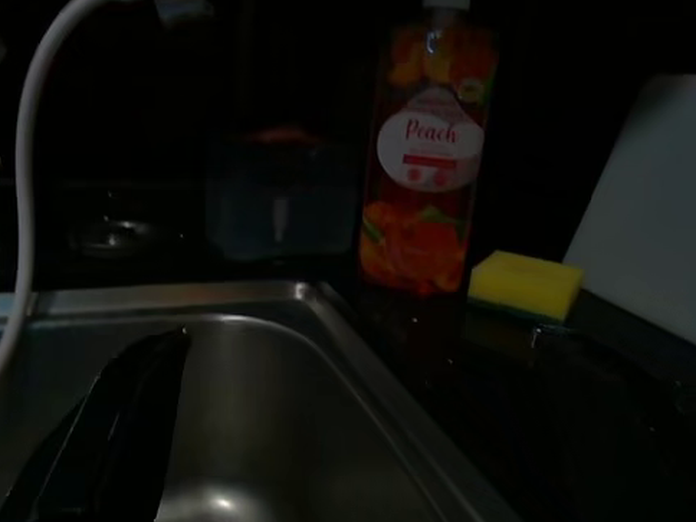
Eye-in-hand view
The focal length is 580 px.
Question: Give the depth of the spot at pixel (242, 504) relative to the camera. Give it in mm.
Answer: 509 millimeters

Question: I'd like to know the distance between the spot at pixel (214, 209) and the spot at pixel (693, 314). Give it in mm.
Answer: 402 millimeters

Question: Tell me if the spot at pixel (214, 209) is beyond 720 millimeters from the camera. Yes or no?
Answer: No

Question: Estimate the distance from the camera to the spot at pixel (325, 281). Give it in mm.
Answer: 519 millimeters

